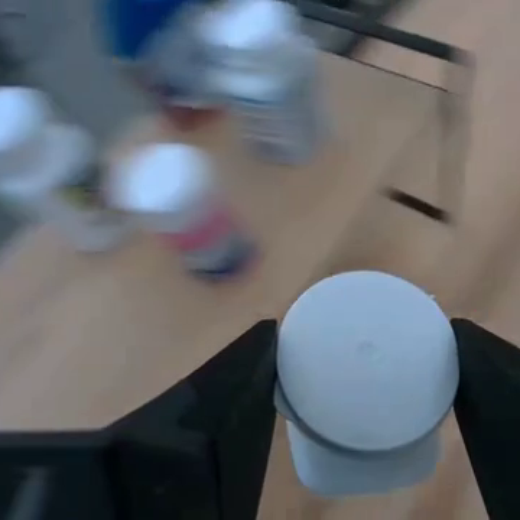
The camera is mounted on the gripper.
Edge to edge, the bottle at (162, 182) spans 36 mm.
When the bottle at (162, 182) and the cap at (367, 358) are compared by camera distance, the farther is the bottle.
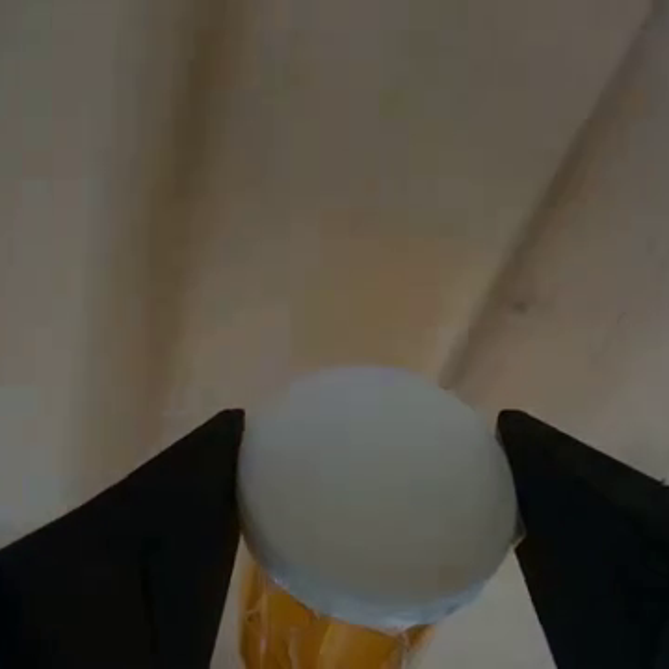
Edge to edge, the white cap spans 42 mm.
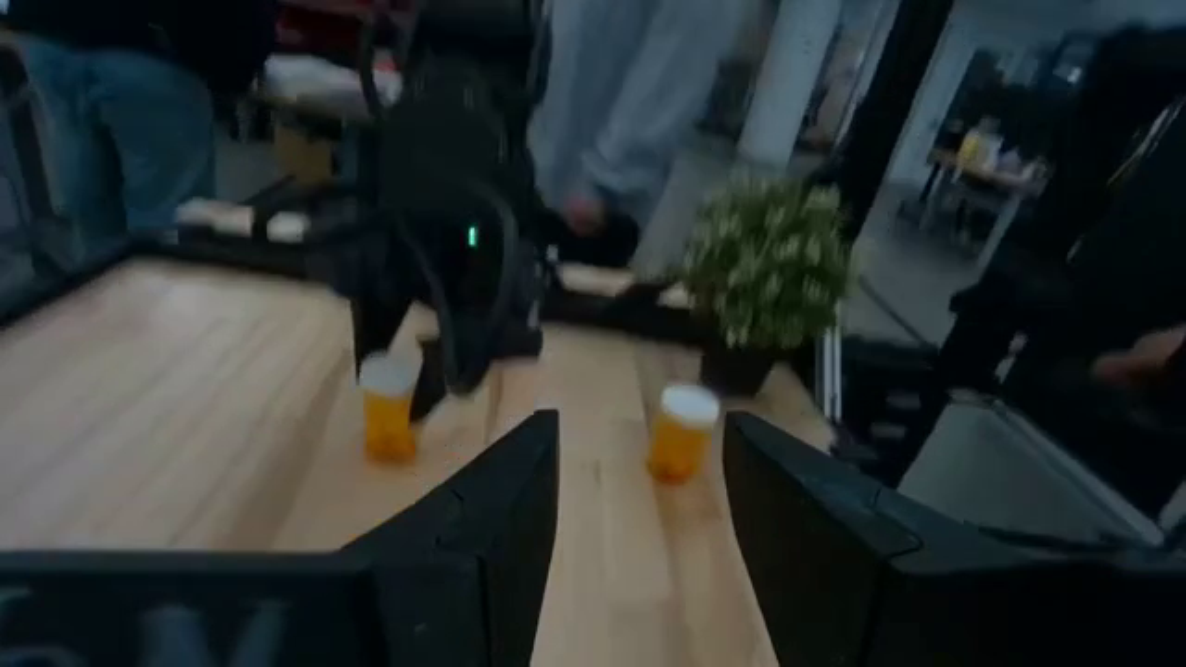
Edge to edge, the potted plant spans 137 mm.
